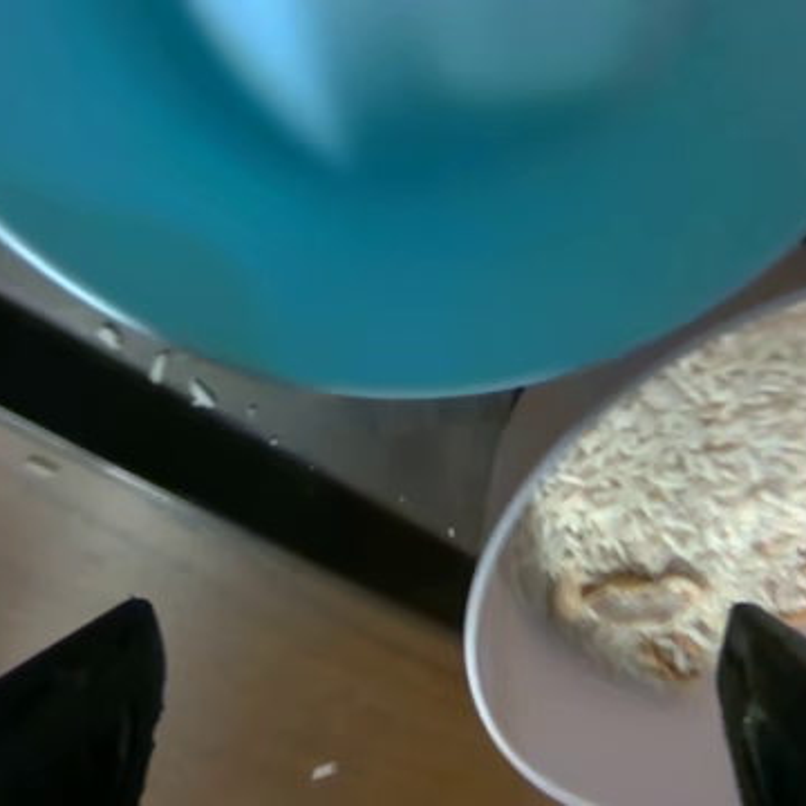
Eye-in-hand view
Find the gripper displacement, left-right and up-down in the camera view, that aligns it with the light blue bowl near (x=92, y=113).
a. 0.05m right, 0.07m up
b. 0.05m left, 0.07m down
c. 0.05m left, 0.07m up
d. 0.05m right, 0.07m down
c.
